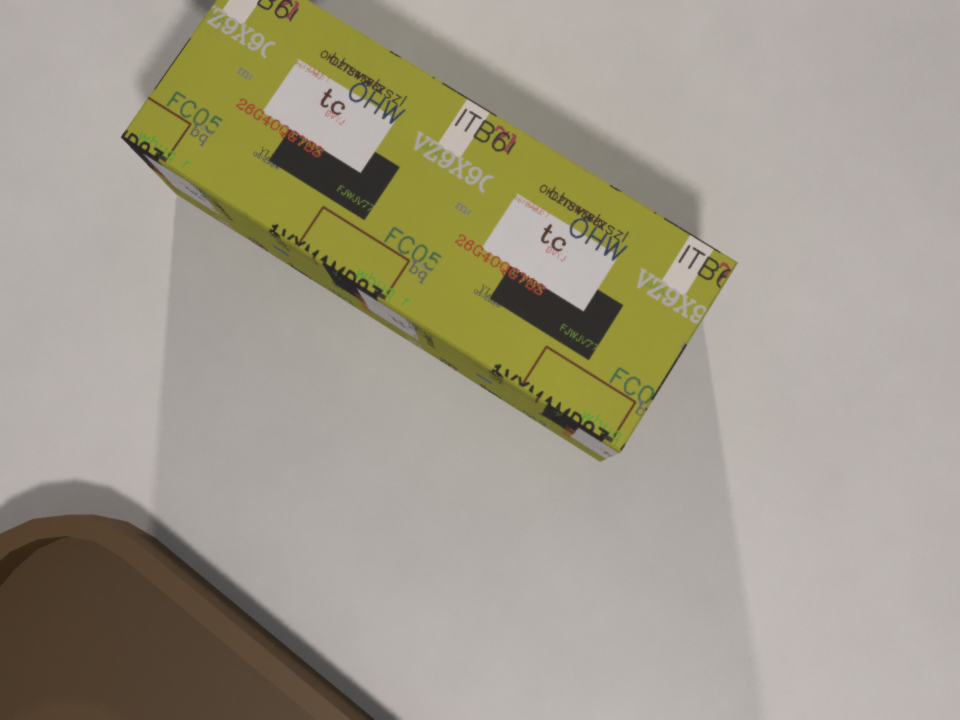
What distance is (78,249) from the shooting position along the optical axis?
456 mm

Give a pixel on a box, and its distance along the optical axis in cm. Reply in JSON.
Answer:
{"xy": [430, 215], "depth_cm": 38.4}

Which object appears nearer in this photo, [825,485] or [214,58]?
[214,58]

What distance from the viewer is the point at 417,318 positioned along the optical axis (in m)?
0.379

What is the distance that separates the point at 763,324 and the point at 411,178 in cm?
15.5

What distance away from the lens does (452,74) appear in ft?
1.524

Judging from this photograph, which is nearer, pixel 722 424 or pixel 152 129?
pixel 152 129

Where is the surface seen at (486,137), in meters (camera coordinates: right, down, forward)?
(0.002, -0.074, 0.387)

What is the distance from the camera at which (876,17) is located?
46.6 centimetres

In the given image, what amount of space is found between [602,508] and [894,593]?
0.114 m

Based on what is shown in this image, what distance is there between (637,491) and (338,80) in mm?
187

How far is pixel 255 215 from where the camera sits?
384mm

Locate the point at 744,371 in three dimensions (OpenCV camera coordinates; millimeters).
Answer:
(102, 4, 448)

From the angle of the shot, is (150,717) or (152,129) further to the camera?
(150,717)

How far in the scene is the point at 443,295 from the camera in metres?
0.380

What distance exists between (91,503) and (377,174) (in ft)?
0.566

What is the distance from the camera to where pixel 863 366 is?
1.469 feet

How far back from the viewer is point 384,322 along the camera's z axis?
43.8 centimetres
